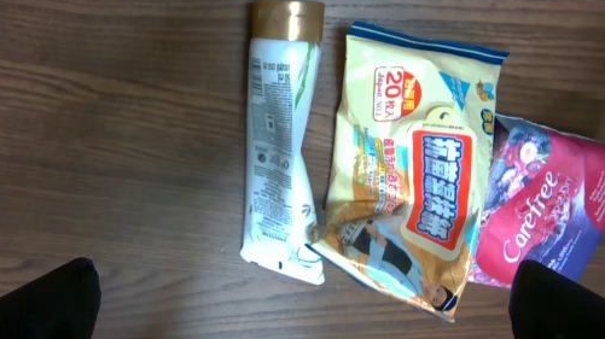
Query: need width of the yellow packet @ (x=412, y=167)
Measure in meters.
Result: About 0.113 m.
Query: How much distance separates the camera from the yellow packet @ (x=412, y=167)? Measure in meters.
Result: It's roughly 0.288 m from the lens.
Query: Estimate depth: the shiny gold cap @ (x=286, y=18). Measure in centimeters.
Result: 24.6 cm.
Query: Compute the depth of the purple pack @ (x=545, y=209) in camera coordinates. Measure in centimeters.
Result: About 29.0 cm.
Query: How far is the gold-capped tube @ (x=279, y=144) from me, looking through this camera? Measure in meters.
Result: Maybe 0.267 m.
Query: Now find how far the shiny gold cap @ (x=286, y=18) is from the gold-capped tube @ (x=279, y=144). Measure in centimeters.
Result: I'd say 8.2 cm.
